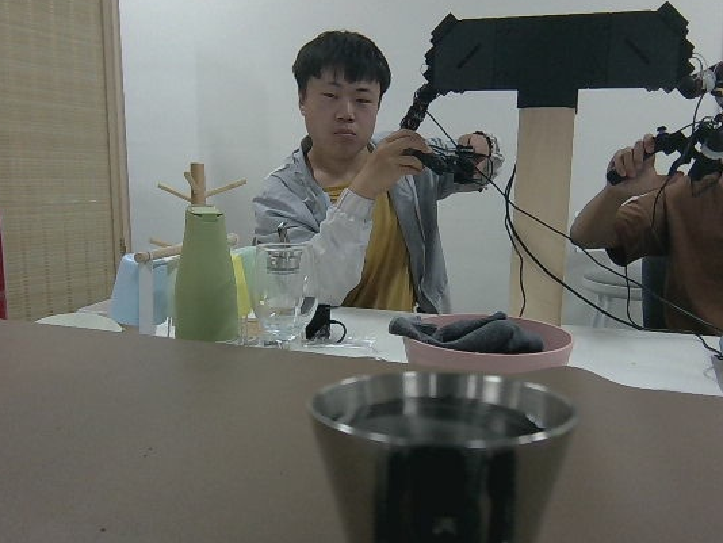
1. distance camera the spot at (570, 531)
~303 millimeters
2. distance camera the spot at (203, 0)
~2552 millimeters
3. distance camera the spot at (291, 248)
~814 millimeters
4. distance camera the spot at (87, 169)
~1833 millimeters
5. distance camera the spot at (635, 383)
~850 millimeters
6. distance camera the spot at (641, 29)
~999 millimeters
